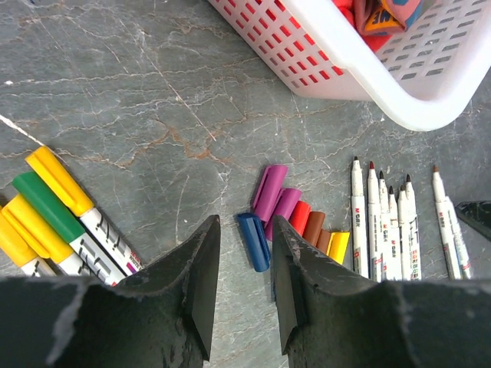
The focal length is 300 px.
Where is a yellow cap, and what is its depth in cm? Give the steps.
Position in the image: (41, 160)
Endpoints: (34, 151), (84, 212)
Size in the image = √((84 - 34)² + (212 - 151)²) = 79 px
True size ≈ 4.0 cm
Depth = focal length · true size / size in the image = 300 · 4.0 / 79 = 15.2 cm
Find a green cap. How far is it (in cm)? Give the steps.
Position in the image: (31, 187)
Endpoints: (20, 174), (76, 238)
Size in the image = √((76 - 20)² + (238 - 174)²) = 85 px
True size ≈ 4.1 cm
Depth = focal length · true size / size in the image = 300 · 4.1 / 85 = 14.5 cm
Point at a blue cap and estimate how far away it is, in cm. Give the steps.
Position in the image: (249, 222)
Endpoints: (247, 213), (265, 270)
Size in the image = √((265 - 247)² + (270 - 213)²) = 60 px
True size ≈ 4.1 cm
Depth = focal length · true size / size in the image = 300 · 4.1 / 60 = 20.5 cm
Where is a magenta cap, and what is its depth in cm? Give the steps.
Position in the image: (275, 172)
Endpoints: (259, 217), (278, 164)
Size in the image = √((278 - 259)² + (217 - 164)²) = 56 px
True size ≈ 3.9 cm
Depth = focal length · true size / size in the image = 300 · 3.9 / 56 = 20.9 cm
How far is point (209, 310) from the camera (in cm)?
10.2
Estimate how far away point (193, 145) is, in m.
0.196
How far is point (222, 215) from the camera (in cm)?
20.3
